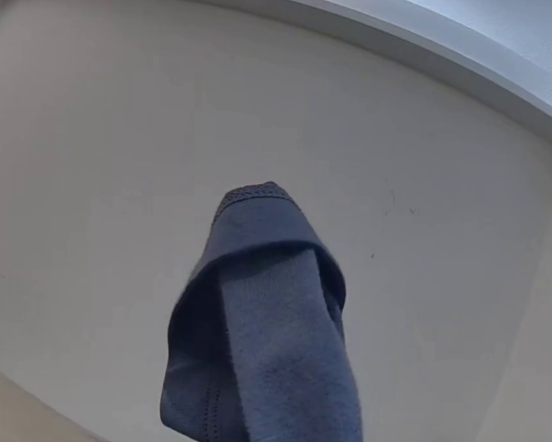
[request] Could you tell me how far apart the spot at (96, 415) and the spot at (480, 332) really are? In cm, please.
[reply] 150.6 centimetres
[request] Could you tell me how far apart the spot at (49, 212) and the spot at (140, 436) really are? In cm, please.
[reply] 95.7 centimetres
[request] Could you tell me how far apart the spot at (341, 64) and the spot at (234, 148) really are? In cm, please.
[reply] 56.9 centimetres
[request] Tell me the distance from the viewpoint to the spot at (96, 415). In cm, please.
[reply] 116.9 centimetres
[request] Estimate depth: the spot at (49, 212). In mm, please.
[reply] 1357 millimetres
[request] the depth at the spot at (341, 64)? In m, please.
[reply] 1.444 metres
